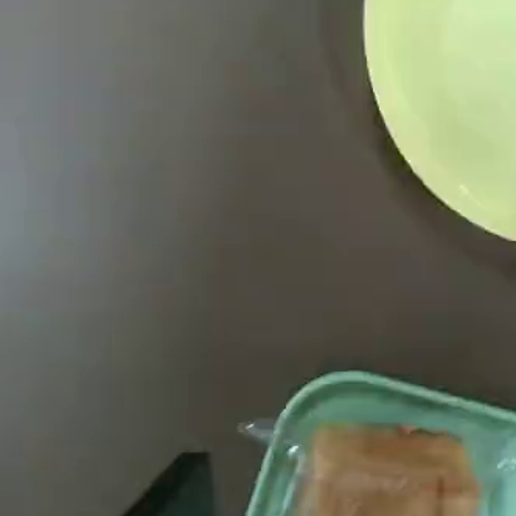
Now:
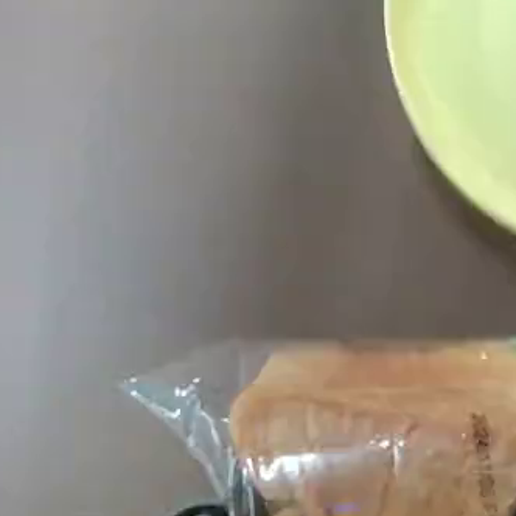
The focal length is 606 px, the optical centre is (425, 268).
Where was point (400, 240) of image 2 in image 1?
[355, 212]
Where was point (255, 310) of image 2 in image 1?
[211, 266]
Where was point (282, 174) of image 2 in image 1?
[248, 140]
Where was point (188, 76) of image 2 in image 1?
[161, 33]
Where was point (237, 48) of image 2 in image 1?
[213, 12]
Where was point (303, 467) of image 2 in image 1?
moved
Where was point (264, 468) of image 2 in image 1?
moved
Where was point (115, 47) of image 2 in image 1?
out of view
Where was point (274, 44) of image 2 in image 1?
[251, 13]
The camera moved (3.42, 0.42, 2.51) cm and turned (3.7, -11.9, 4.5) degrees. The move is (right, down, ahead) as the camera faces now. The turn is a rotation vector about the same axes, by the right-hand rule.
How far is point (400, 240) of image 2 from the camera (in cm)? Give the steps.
Match in image 1: (355, 212)
Lens distortion: small
Without the rotation = (355, 212) rotated by (-3.7, 11.9, -4.5) degrees = (479, 252)
Shift in x = 479 - 400 = 79 px
Pixels from centre = 479 - 425 = 54 px
Depth = (focal length × move right - pixels from centre × move ahead) / shift = (606 × 3.42 - 54 × 2.51) / 79 = (2072.52 - 135.54) / 79 = 1936.98 / 79 = 24.5 cm
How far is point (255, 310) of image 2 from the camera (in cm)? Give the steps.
Match in image 1: (211, 266)
Lens distortion: small
Without the rotation = (211, 266) rotated by (-3.7, 11.9, -4.5) degrees = (346, 316)
Shift in x = 346 - 255 = 91 px
Pixels from centre = 346 - 425 = -79 px
Depth = (focal length × move right - pixels from centre × move ahead) / shift = (606 × 3.42 - (-79) × 2.51) / 91 = (2072.52 - (-198.29)) / 91 = 2270.81 / 91 = 25.0 cm
